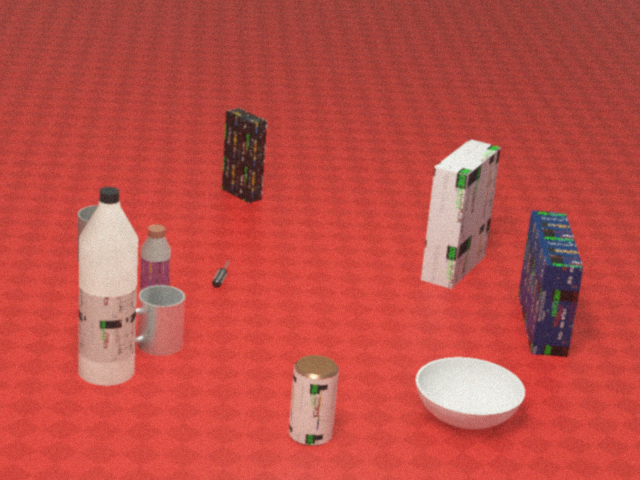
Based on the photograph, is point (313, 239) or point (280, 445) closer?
point (280, 445)

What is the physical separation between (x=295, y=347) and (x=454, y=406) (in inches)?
11.74

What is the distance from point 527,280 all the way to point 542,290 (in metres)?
0.16

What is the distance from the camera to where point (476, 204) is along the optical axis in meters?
2.58

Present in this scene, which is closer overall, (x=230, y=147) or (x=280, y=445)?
(x=280, y=445)

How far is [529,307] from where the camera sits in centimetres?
243.5

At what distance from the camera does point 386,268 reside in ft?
8.65

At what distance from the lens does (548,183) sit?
3.09 m

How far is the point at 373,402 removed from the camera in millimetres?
2198

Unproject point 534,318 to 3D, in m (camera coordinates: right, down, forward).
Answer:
(0.363, 0.133, 2.373)

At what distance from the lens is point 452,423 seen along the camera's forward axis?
6.952 feet

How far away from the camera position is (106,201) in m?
2.08

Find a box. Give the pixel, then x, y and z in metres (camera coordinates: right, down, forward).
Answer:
(244,155), at (-0.152, -0.170, 2.828)

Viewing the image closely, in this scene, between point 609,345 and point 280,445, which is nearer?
point 280,445

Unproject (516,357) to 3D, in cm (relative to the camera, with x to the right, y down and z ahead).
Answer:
(33.1, 19.8, 236.5)

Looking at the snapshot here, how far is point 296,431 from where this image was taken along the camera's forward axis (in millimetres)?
2067

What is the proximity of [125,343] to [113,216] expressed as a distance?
21.0 cm

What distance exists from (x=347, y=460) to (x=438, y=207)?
0.64 metres
